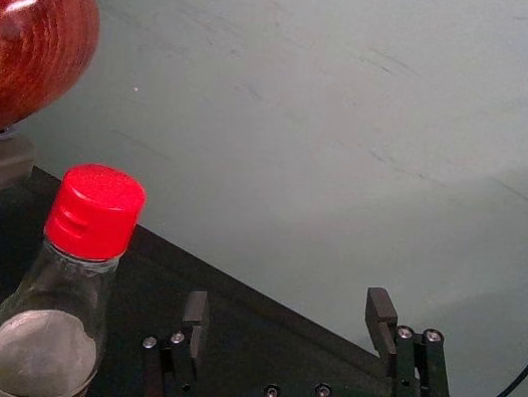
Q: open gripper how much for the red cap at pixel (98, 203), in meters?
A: 0.026 meters
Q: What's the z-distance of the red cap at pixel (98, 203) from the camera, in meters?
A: 0.126 meters
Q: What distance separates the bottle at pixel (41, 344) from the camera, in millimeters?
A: 143 millimeters
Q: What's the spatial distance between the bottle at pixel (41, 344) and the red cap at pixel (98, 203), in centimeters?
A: 6.3 centimeters
